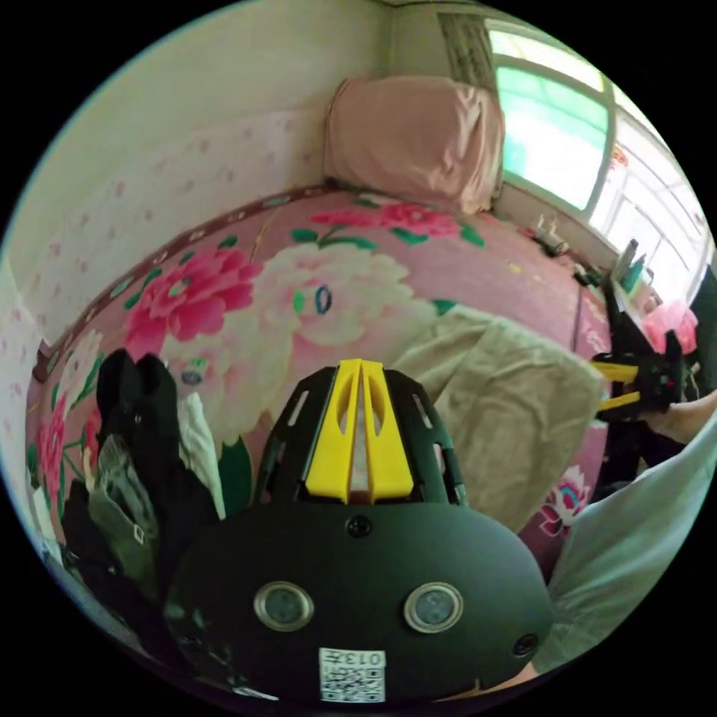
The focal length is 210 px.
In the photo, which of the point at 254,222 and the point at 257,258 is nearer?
the point at 257,258

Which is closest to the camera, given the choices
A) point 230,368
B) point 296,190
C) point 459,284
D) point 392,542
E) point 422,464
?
point 392,542

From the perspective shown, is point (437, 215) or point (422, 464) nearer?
point (422, 464)

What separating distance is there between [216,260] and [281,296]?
438 mm

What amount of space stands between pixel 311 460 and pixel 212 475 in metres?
0.295

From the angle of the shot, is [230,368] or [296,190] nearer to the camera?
[230,368]

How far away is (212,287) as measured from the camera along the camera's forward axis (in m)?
0.521

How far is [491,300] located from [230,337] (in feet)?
2.098

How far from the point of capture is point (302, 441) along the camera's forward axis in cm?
7.5

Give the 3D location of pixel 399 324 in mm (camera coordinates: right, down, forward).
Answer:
(79, -82, 418)

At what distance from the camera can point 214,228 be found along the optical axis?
2.750 feet

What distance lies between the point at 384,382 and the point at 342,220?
35.84 inches

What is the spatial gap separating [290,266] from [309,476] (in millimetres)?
618

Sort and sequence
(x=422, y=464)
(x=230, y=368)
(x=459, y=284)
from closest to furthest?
(x=422, y=464) → (x=230, y=368) → (x=459, y=284)

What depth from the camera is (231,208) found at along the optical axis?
102.1cm

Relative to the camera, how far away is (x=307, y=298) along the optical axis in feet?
1.543

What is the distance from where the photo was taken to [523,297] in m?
0.500

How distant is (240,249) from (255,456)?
746mm

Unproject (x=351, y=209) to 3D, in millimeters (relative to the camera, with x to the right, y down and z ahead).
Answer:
(-47, -754, 864)

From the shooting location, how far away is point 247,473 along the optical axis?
25.6 cm

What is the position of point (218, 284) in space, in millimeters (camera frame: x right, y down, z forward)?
(-431, -244, 525)

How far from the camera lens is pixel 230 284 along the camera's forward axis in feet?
1.710

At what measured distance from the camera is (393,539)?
4.2 centimetres
